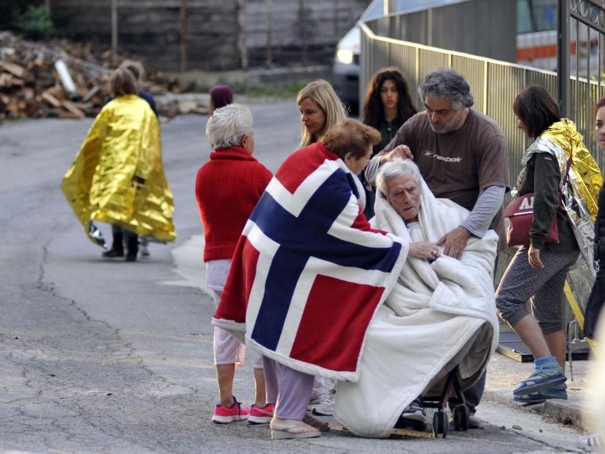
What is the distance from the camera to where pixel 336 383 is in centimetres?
1162

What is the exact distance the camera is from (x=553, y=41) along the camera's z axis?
3225 cm

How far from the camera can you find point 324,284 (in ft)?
37.5

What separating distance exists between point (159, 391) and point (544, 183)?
2467 millimetres

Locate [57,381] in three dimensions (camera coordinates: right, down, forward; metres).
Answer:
(-1.41, 0.89, 13.71)

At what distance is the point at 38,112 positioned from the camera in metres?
42.7

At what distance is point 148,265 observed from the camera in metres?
23.4

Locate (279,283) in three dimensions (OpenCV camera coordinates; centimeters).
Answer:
(-11, 27, 1148)

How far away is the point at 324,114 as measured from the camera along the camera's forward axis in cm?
1279

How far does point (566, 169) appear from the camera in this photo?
13.1 meters

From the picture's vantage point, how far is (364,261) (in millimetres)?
11395

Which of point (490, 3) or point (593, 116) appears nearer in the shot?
point (593, 116)

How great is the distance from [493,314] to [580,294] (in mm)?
3261

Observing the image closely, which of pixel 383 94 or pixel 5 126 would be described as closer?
pixel 383 94

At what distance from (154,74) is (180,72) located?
7.89 feet

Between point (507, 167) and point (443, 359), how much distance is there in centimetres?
169

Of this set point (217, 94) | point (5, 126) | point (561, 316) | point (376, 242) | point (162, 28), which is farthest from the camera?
point (162, 28)

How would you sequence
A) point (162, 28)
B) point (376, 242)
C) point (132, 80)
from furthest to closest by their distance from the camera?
point (162, 28)
point (132, 80)
point (376, 242)

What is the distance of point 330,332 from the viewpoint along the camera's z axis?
11.4 metres

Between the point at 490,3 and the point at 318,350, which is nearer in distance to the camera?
the point at 318,350

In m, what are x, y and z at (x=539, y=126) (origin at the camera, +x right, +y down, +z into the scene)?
(1.31, -0.55, 13.22)

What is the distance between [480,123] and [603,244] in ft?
3.48

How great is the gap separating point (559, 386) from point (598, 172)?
128 centimetres
